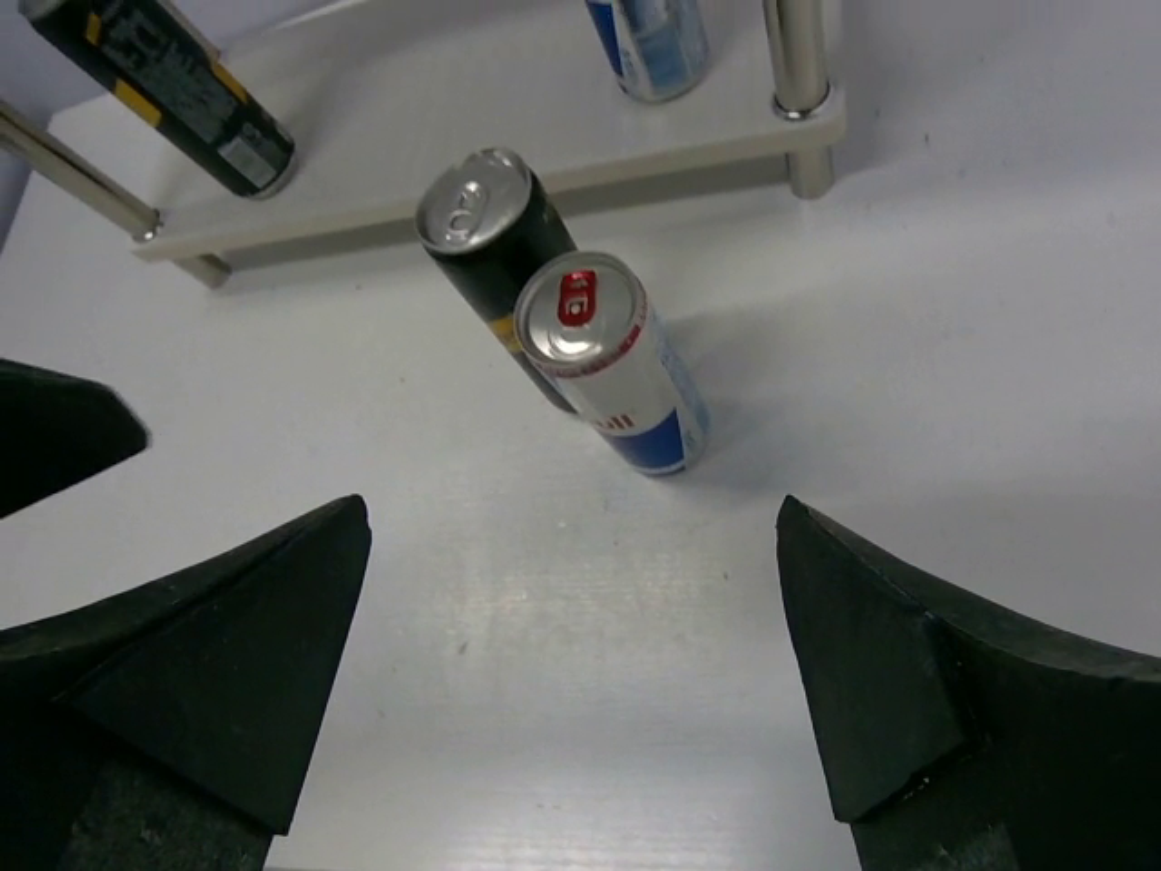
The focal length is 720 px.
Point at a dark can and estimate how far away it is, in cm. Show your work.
Position in the image: (131, 44)
Edges: (137, 112), (197, 39)
Span in pixels = √((197 − 137)² + (112 − 39)²) = 94 px
Actual span ≈ 5.4 cm
Distance = focal length × actual span / span in pixels = 720 × 5.4 / 94 = 41.4 cm
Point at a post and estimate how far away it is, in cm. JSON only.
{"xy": [788, 62], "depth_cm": 32.7}
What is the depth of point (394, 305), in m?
0.495
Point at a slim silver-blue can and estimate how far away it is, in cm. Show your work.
Position in the image: (655, 40)
Edges: (606, 51), (708, 51)
Span in pixels = 708 − 606 = 102 px
Actual span ≈ 5.4 cm
Distance = focal length × actual span / span in pixels = 720 × 5.4 / 102 = 38.1 cm
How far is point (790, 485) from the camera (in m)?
0.356
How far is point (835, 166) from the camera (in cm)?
41.2
